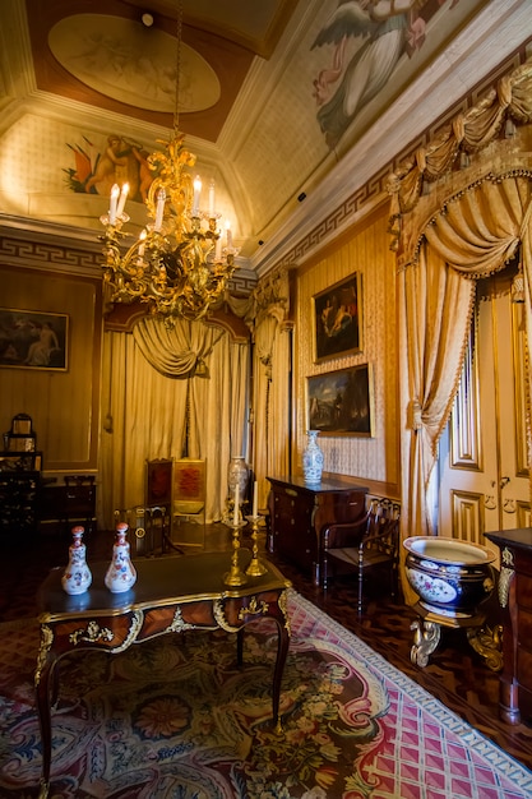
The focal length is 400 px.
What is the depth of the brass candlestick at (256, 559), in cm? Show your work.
Edge pixels: (256, 514), (255, 577)
True size ≈ 37.3 cm
Apparent size = √((256 - 255)² + (577 - 514)²) = 63 px
Distance = focal length × true size / apparent size = 400 × 37.3 / 63 = 236.8 cm
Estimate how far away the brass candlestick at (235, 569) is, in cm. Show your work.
Edge pixels: (235, 524), (235, 588)
True size ≈ 35.3 cm
Apparent size = 588 - 524 = 64 px
Distance = focal length × true size / apparent size = 400 × 35.3 / 64 = 220.6 cm
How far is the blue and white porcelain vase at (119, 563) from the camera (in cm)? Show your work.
Edge pixels: (127, 524), (111, 593)
True size ≈ 36.8 cm
Apparent size = √((127 - 111)² + (593 - 524)²) = 71 px
Distance = focal length × true size / apparent size = 400 × 36.8 / 71 = 207.3 cm
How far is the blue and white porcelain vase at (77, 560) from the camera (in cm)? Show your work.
Edge pixels: (76, 526), (76, 595)
True size ≈ 35.7 cm
Apparent size = 595 - 526 = 69 px
Distance = focal length × true size / apparent size = 400 × 35.7 / 69 = 207.0 cm
